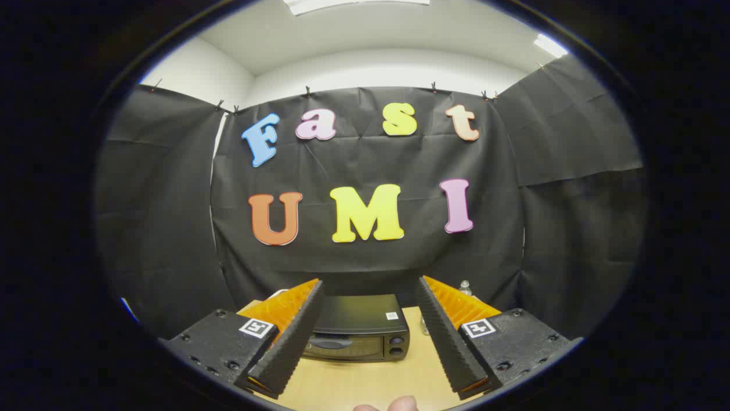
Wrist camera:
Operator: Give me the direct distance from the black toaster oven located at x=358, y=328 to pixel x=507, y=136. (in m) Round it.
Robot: 1.42m
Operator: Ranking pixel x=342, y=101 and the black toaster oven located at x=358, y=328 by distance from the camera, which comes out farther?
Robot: Pixel x=342, y=101
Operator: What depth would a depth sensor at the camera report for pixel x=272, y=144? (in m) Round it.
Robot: 0.98m
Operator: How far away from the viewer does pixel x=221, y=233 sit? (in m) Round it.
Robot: 0.87m
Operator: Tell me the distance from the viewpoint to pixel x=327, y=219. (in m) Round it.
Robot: 0.93m
